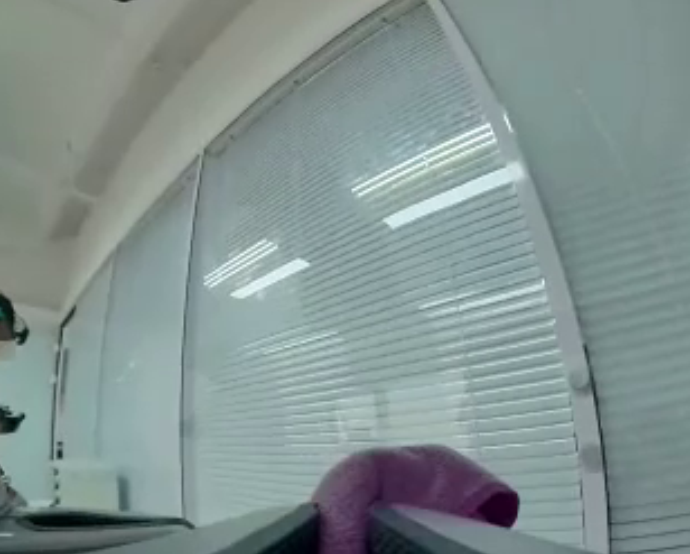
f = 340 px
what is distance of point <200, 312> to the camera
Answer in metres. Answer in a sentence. By my estimate, point <200, 312> is 1.1 metres from the camera.
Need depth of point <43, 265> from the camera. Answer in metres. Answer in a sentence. The depth of point <43, 265> is 3.0 metres.
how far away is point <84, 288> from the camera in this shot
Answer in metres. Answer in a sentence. The depth at point <84, 288> is 2.5 metres.
